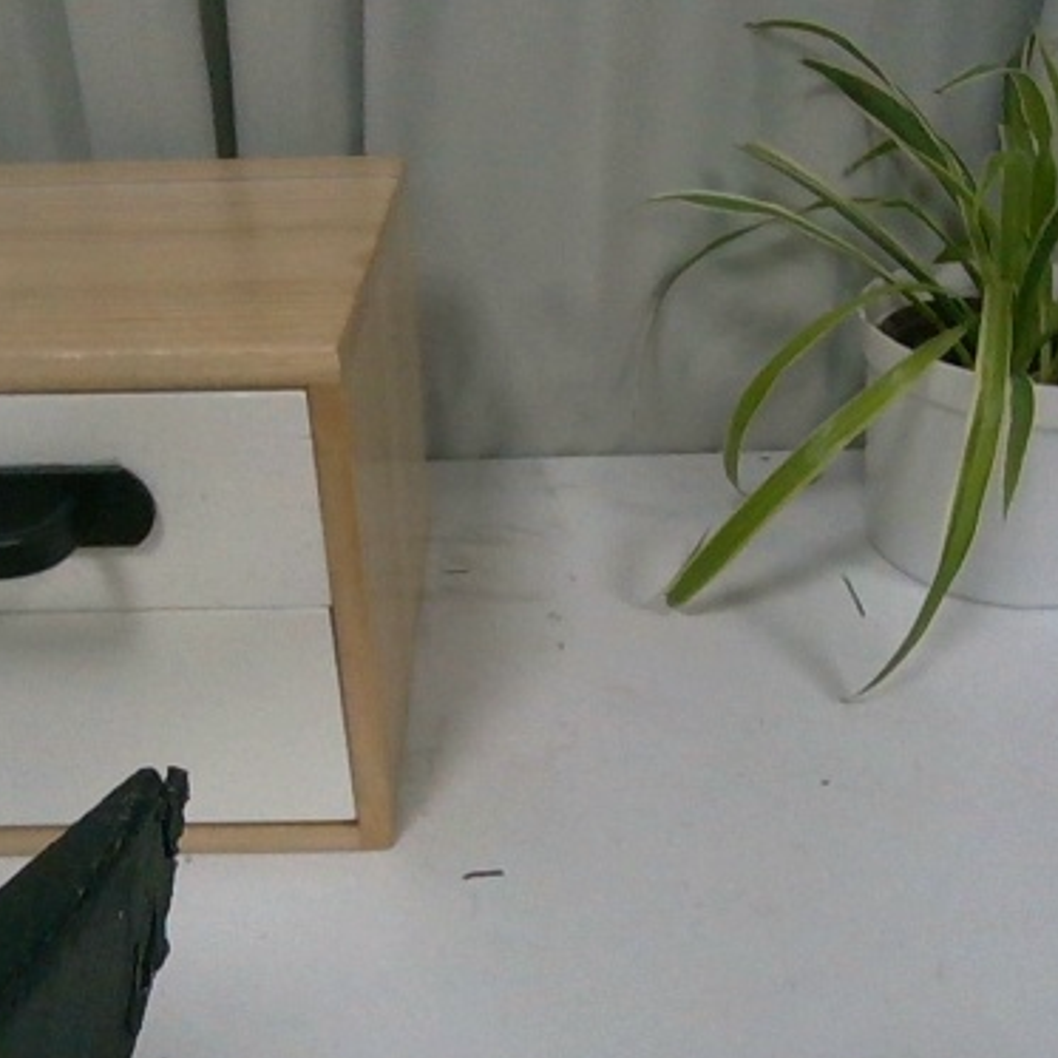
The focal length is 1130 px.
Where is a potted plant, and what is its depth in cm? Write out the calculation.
Pixel: (1031, 293)
Edge pixels: (1032, 35), (1032, 599)
Apparent size = 599 − 35 = 564 px
Actual size ≈ 28.2 cm
Depth = focal length × actual size / apparent size = 1130 × 28.2 / 564 = 56.5 cm
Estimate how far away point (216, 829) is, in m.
0.43
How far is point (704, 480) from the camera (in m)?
0.68
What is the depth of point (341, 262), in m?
0.40
